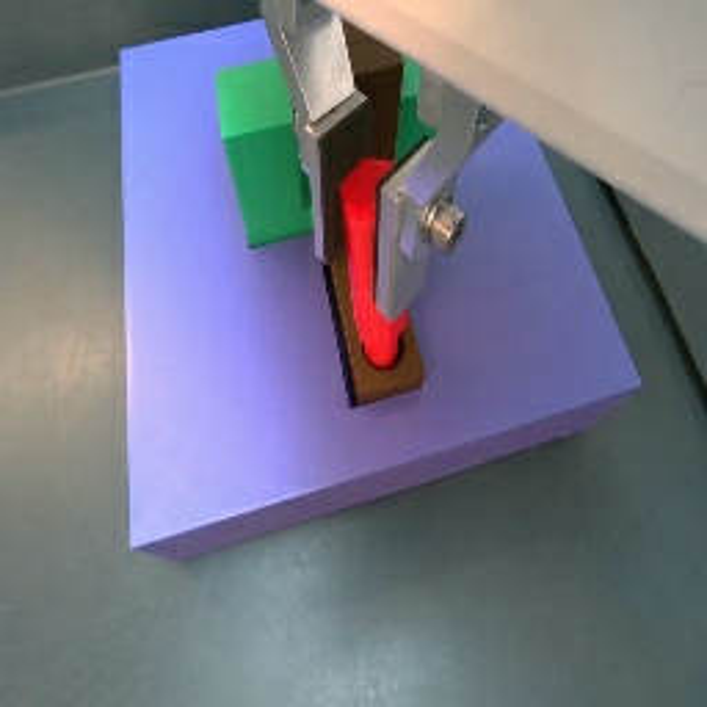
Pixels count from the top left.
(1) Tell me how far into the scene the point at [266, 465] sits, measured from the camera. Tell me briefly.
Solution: Somewhere near 184 mm.
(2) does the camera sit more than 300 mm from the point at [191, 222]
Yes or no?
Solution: No
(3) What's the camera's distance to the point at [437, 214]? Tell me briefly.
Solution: The camera is 114 mm from the point at [437, 214].
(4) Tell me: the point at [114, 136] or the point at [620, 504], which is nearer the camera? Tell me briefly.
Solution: The point at [620, 504] is the nearer one.
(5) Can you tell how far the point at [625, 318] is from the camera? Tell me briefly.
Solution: The camera is 267 mm from the point at [625, 318].
